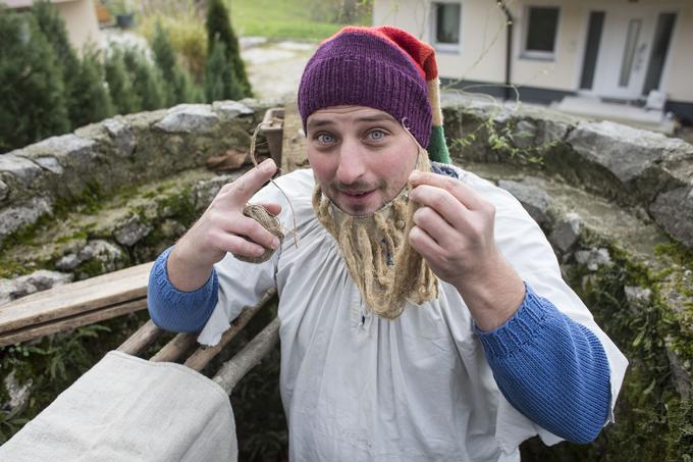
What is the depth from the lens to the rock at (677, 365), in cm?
163.2
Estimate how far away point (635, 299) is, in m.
1.913
